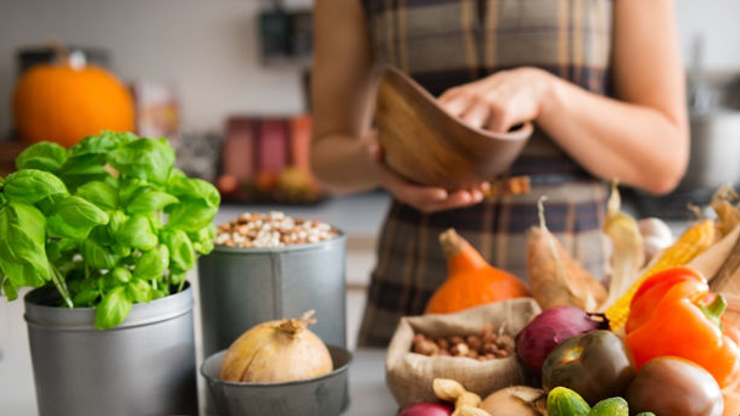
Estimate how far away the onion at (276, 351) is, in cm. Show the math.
Opposite edges: (219, 376), (328, 348)
Actual size ≈ 9.2 cm
Apparent size = √((328 - 219)² + (376 - 348)²) = 113 px
Focal length ≈ 970 px
Distance from the camera = focal length · actual size / apparent size = 970 · 9.2 / 113 = 79.0 cm
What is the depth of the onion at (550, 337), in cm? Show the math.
Opposite edges: (522, 367), (602, 313)
Actual size ≈ 8.4 cm
Apparent size = √((602 - 522)² + (367 - 313)²) = 97 px
Distance from the camera = focal length · actual size / apparent size = 970 · 8.4 / 97 = 84.0 cm
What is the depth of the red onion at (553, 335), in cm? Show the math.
Opposite edges: (523, 368), (603, 314)
Actual size ≈ 8.4 cm
Apparent size = √((603 - 523)² + (368 - 314)²) = 97 px
Distance from the camera = focal length · actual size / apparent size = 970 · 8.4 / 97 = 84.0 cm
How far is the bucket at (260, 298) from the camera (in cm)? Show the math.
Opposite edges: (199, 294), (346, 294)
Actual size ≈ 14.0 cm
Apparent size = 346 - 199 = 147 px
Distance from the camera = focal length · actual size / apparent size = 970 · 14.0 / 147 = 92.4 cm
